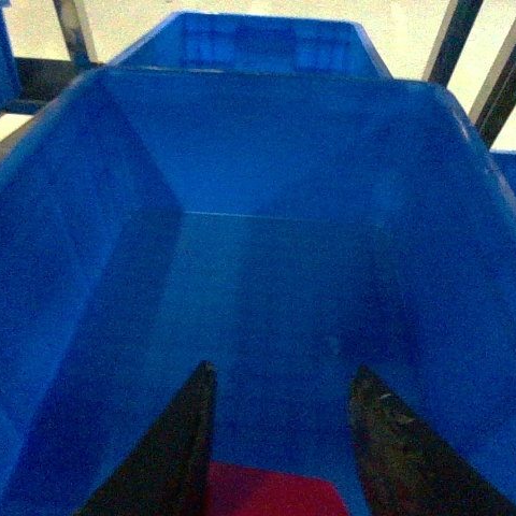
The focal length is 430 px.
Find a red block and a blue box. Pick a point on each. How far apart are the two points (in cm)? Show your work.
Red block: at (240, 491), depth ≈ 7.9 cm
Blue box: at (189, 40), depth ≈ 75.6 cm
Difference across the image ≈ 45.3 cm
Depth difference = 75.6 − 7.9 = 67.7 cm
Distance = √(difference across the image² + depth difference²) = √(45.3² + 67.7²) = 81.5 cm
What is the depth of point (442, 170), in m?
0.340
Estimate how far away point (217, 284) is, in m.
0.431
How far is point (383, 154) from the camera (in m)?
0.425
